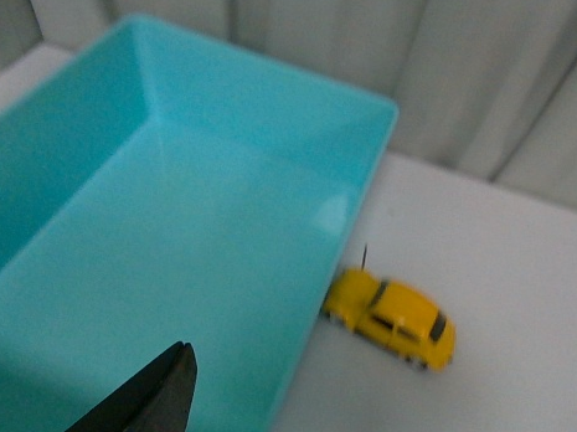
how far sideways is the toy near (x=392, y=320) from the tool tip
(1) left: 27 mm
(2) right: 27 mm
2
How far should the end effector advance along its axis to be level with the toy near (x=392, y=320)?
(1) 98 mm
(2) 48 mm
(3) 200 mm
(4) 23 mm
3
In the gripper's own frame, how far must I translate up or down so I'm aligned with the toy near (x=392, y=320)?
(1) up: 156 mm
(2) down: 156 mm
2
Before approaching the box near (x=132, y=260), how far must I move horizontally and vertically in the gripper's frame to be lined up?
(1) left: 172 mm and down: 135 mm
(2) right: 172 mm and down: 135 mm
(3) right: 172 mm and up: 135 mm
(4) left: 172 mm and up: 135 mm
1
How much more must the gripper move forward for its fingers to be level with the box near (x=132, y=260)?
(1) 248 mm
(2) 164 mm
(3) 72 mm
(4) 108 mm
1
